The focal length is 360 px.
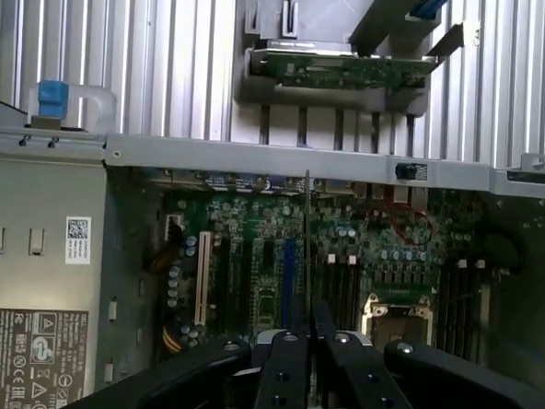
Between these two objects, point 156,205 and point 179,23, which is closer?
point 156,205

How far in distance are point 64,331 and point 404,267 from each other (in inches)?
11.94

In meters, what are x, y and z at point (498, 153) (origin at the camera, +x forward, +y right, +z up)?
(0.406, 0.258, 0.058)

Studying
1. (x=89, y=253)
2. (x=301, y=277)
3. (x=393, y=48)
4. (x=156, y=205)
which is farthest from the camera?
(x=393, y=48)

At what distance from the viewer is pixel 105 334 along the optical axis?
21.2 cm

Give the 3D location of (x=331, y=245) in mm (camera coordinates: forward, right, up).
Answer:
(363, 60, -41)

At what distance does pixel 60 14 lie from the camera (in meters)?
0.357

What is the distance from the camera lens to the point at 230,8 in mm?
375

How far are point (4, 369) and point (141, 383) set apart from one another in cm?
16.1

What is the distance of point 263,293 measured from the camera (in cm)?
35.7

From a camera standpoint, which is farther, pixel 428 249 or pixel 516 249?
pixel 428 249

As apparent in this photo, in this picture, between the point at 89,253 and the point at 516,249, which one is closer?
the point at 89,253

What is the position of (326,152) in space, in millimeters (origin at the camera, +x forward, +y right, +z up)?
(208, 31, 30)

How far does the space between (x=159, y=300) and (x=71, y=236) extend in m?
0.161

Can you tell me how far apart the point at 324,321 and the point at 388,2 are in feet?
0.883

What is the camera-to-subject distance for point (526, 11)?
16.29 inches

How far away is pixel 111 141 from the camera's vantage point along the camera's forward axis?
0.197m

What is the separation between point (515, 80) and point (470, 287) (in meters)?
0.245

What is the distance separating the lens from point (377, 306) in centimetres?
36.1

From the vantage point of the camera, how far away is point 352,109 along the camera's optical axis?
38.9cm

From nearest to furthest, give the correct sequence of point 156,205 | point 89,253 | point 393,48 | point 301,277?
point 89,253 → point 156,205 → point 301,277 → point 393,48

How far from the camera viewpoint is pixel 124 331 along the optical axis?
9.98 inches

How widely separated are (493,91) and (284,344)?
0.426 m
